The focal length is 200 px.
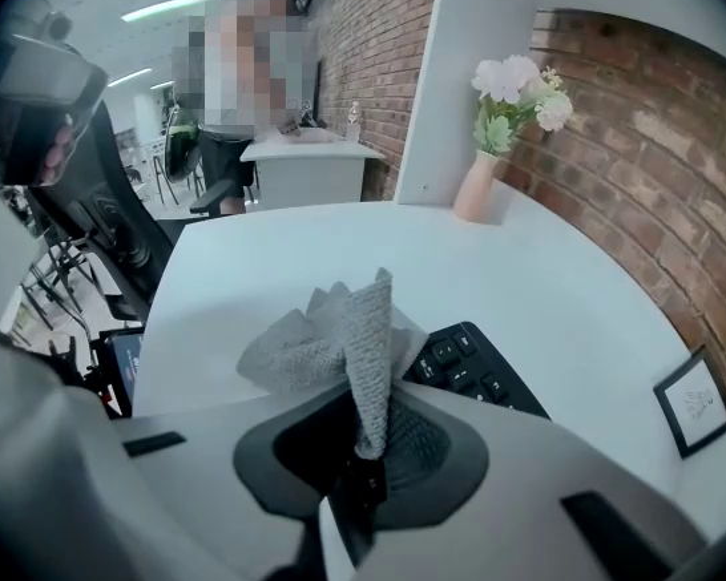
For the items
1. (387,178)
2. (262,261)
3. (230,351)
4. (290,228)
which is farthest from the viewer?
(387,178)

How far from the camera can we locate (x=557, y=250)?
0.279 meters

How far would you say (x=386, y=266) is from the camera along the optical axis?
0.733ft

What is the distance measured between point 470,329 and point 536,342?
0.102 m

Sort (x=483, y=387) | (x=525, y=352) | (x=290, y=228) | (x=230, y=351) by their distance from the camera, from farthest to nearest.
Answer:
(x=290, y=228) → (x=525, y=352) → (x=230, y=351) → (x=483, y=387)

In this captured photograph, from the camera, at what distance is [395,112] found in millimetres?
694

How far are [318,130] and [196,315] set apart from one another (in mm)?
1252

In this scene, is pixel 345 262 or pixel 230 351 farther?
pixel 345 262

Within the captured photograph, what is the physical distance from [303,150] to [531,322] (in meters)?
0.932

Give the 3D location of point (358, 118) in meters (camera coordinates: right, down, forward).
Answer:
(-0.034, -0.946, 0.905)

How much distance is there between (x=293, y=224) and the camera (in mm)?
267

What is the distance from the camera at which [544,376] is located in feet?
0.467

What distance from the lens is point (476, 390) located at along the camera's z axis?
116 millimetres

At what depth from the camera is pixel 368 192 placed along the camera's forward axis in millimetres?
984

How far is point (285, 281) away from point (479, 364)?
0.183 meters

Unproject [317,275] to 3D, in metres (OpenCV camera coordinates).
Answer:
(-0.047, -0.015, 0.201)

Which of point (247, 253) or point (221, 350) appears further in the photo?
point (247, 253)

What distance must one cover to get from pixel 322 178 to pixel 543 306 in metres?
0.875

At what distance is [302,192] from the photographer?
0.805m

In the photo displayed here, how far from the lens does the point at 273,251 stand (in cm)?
22.0

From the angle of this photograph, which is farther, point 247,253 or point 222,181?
point 222,181

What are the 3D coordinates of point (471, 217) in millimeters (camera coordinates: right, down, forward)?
(210, -142, 347)
